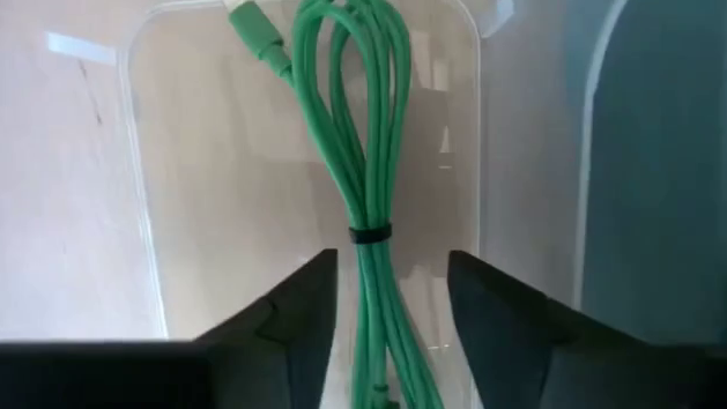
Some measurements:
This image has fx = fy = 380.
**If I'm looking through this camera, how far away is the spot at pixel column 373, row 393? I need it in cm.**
12.1

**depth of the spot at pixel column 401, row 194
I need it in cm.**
12.6

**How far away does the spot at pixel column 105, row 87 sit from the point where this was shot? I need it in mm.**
128

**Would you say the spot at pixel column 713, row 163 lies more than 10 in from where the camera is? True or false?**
False

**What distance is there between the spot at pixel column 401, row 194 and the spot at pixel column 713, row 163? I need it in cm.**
9.6

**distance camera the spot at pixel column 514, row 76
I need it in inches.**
4.6

